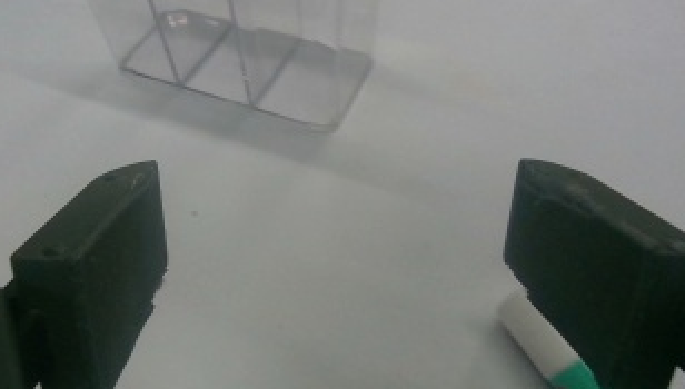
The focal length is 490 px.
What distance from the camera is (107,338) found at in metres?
0.070

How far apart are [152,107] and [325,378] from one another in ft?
0.506

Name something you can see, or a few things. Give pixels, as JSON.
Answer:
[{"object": "clear plastic compartment organizer", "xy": [247, 21]}]

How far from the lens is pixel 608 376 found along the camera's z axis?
3.13 inches

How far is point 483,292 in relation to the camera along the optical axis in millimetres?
182

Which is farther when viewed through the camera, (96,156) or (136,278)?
(96,156)

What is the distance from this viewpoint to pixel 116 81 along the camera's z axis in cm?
24.3

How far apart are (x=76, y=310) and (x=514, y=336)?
0.449ft

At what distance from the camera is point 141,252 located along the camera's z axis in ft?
0.269

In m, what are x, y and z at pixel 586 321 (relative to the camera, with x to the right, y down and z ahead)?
(0.040, 0.021, 0.083)

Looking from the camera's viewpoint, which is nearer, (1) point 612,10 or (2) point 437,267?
(2) point 437,267

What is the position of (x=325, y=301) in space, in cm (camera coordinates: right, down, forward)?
(-0.7, 3.9, 17.8)

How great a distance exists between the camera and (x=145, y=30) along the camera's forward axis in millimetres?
214

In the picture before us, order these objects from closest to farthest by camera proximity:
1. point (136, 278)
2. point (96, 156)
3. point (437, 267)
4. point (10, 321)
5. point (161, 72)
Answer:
point (10, 321) → point (136, 278) → point (437, 267) → point (96, 156) → point (161, 72)

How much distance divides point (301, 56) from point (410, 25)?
4.06 inches

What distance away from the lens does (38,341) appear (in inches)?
2.49

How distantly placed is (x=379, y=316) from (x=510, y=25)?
0.185 m

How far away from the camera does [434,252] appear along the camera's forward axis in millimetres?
191
